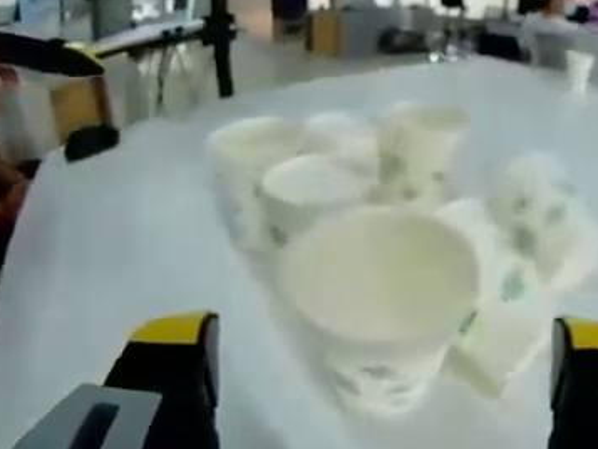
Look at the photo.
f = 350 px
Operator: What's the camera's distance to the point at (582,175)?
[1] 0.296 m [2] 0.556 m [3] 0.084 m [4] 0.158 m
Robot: 1
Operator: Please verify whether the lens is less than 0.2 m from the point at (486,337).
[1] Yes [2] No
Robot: 1
